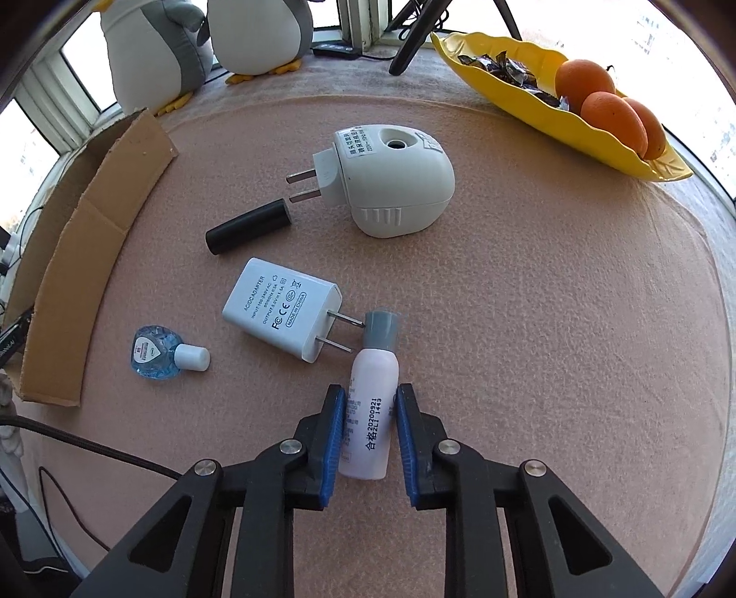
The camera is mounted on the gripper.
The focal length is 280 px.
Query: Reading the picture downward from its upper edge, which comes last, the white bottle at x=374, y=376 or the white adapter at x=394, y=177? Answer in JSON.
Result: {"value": "the white bottle"}
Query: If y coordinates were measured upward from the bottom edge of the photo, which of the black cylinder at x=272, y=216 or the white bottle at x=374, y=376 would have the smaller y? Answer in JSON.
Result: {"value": "the white bottle"}
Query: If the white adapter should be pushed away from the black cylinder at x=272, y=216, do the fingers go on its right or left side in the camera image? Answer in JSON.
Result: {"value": "left"}
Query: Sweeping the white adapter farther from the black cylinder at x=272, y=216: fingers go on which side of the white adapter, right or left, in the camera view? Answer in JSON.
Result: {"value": "left"}
